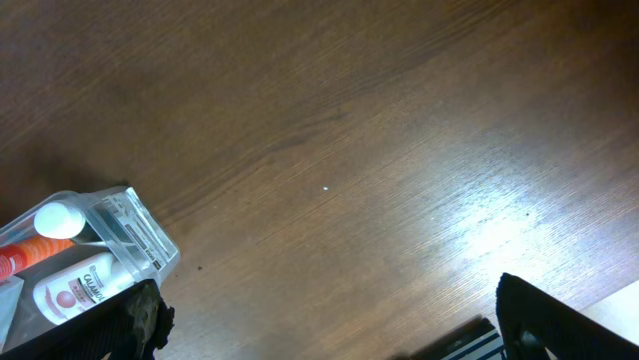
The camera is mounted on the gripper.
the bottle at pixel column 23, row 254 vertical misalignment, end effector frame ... down: 11.9 cm
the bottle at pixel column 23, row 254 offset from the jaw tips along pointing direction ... 17.2 cm
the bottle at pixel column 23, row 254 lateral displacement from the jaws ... left: 27.7 cm
